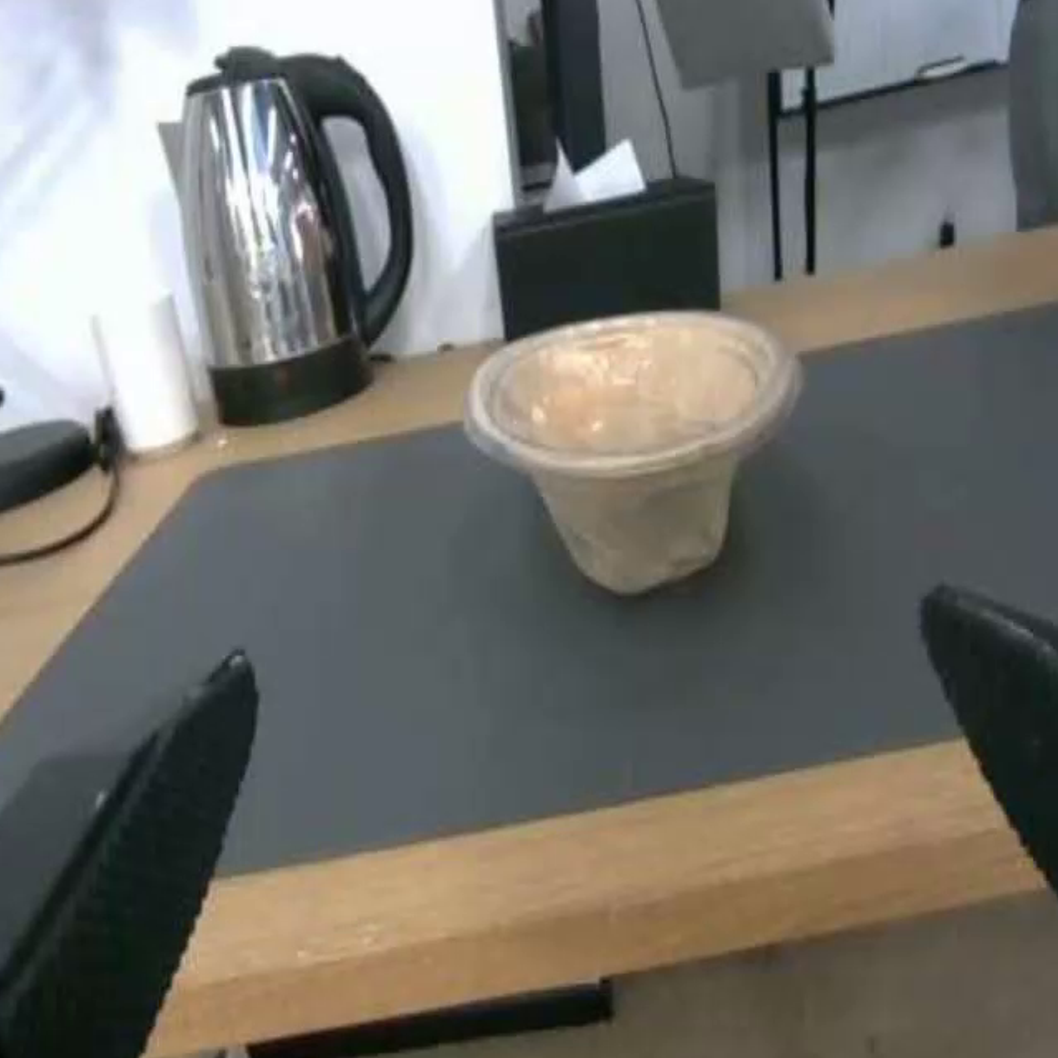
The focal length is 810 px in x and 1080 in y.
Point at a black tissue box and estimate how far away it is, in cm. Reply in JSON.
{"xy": [629, 254], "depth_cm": 71.9}
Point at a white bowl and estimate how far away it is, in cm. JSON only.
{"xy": [629, 416], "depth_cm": 44.4}
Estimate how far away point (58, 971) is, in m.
0.073
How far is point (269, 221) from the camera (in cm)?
67.7
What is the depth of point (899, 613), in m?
0.309
